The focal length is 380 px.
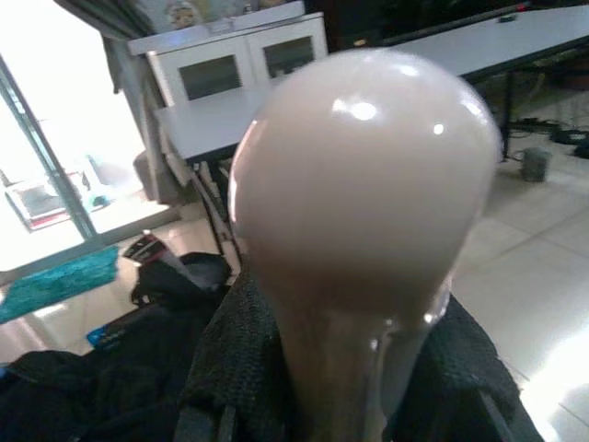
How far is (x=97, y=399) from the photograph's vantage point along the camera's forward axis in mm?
737

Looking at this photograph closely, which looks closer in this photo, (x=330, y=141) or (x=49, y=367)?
(x=330, y=141)

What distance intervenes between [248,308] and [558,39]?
1187 millimetres

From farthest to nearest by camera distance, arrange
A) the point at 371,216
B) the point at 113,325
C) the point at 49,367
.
1. the point at 113,325
2. the point at 49,367
3. the point at 371,216

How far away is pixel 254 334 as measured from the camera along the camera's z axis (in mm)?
61

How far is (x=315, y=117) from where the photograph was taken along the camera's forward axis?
2.29 inches

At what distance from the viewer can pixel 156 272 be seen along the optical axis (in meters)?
1.05

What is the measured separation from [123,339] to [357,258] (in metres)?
1.05

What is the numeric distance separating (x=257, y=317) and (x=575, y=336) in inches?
46.10

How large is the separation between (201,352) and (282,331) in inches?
0.56

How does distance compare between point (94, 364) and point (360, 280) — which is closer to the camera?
point (360, 280)

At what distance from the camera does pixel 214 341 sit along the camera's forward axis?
0.06 metres

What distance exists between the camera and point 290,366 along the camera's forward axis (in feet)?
0.20

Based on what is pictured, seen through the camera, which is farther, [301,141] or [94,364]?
[94,364]

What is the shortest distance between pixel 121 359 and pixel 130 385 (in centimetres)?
10.0

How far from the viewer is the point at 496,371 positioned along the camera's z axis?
6.3cm

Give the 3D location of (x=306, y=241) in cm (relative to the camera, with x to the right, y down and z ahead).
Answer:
(0.1, 0.3, 5.9)

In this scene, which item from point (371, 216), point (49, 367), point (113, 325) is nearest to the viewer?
point (371, 216)

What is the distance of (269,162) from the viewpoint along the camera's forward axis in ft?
0.20

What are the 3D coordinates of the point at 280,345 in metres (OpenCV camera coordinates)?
(-0.003, 0.021, 0.061)

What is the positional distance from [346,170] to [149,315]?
1036 mm

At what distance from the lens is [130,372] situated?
827mm

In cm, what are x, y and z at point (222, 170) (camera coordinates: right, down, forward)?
(-15.0, -9.4, 74.3)
